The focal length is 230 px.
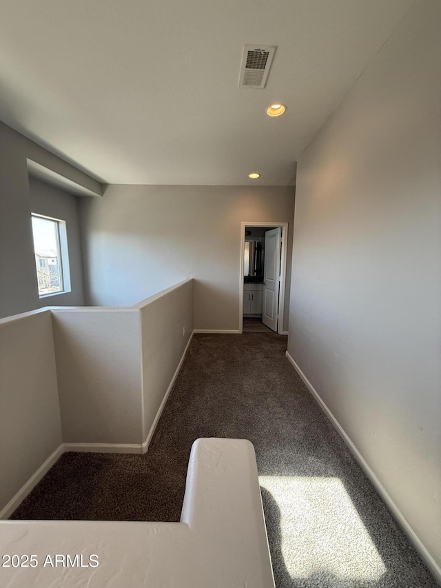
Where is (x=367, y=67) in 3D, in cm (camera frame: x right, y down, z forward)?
(97, -149, 152)

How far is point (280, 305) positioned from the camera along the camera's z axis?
4.28 m

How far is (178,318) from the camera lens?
2875 mm

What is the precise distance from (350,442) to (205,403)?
1201mm

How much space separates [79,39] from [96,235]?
310 centimetres

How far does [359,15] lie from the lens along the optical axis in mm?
1219

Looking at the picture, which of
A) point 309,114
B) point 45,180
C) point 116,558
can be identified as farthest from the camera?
point 45,180

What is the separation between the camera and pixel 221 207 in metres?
4.02

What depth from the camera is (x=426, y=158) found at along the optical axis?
1091 millimetres

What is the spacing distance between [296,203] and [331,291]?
1.49 metres

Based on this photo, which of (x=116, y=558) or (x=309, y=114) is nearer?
(x=116, y=558)

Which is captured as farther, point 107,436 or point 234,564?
point 107,436

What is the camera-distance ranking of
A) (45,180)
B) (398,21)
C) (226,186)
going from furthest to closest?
(226,186) → (45,180) → (398,21)

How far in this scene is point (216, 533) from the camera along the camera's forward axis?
324mm

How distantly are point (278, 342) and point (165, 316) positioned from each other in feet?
7.81

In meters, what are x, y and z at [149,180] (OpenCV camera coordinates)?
(-1.16, -1.86, 3.79)

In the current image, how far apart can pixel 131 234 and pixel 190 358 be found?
2421 mm

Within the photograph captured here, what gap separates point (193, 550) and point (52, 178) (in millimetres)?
4090

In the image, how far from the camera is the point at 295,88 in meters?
1.73

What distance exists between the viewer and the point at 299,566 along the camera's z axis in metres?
1.04

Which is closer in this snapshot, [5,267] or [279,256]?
[5,267]

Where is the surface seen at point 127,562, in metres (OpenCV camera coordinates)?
(-0.11, 0.33, 0.28)

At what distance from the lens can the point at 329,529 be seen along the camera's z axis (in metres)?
1.18
